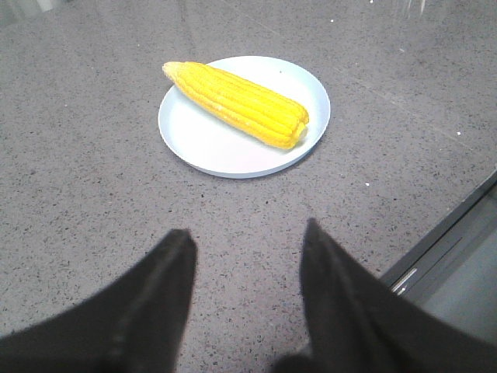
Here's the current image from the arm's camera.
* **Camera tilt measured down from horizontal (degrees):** 53°
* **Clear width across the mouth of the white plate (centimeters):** 17.6 centimeters
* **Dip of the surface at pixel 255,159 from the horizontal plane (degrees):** 1°
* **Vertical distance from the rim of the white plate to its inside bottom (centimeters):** 1.5 centimeters
